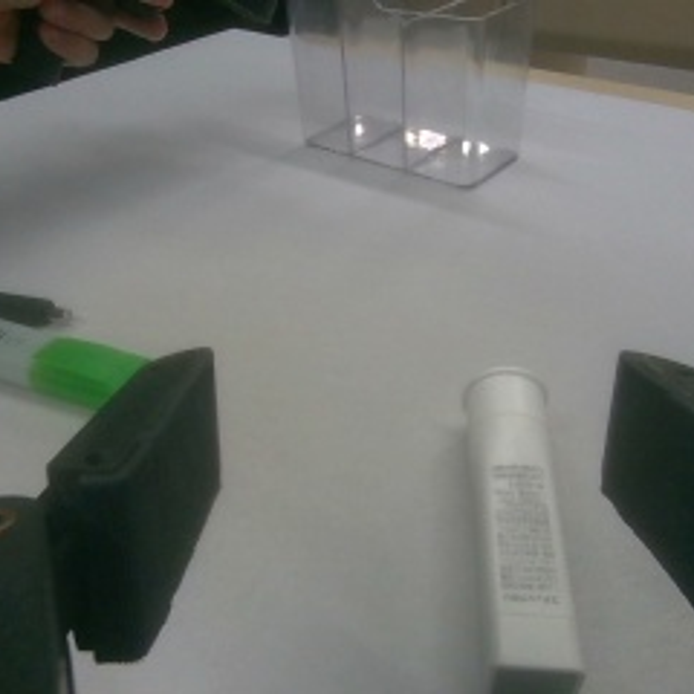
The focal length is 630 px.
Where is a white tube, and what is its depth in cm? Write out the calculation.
Pixel: (519, 524)
Opposite edges: (481, 537), (559, 530)
Span in pixels = √((559 − 481)² + (537 − 530)²) = 78 px
Real span ≈ 1.9 cm
Distance from the camera = focal length × real span / span in pixels = 630 × 1.9 / 78 = 15.3 cm
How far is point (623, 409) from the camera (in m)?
0.096
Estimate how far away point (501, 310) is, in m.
0.259
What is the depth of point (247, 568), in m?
0.176
